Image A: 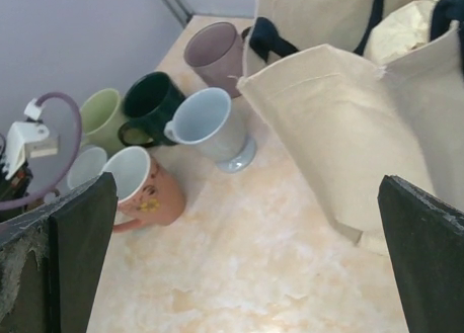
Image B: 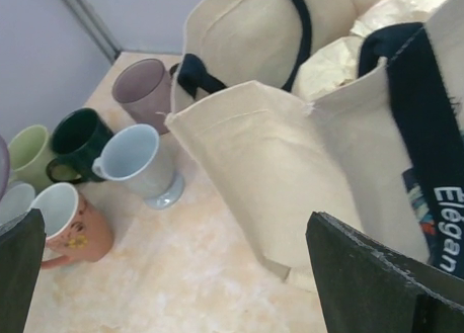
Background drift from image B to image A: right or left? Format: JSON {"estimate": "right"}
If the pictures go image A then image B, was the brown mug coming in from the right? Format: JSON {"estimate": "yes"}
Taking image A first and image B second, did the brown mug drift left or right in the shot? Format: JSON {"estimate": "left"}
